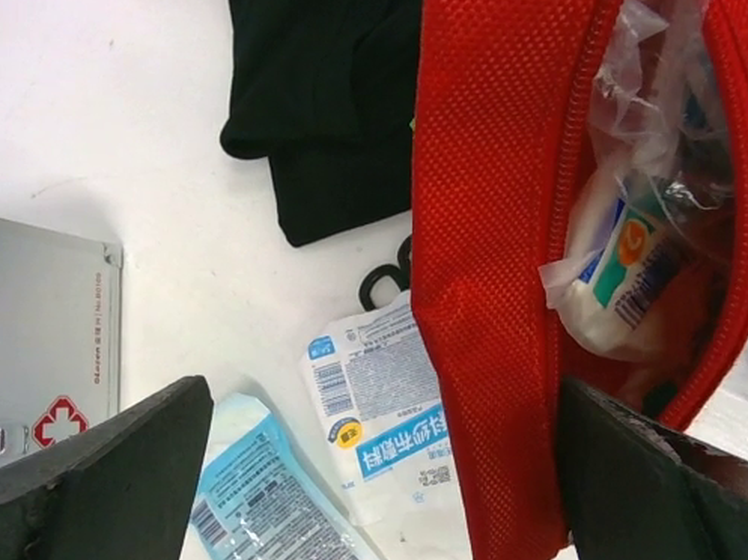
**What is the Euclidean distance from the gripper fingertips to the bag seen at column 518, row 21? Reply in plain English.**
The distance separating the bag seen at column 518, row 21 from the fingertips is 9.3 cm.

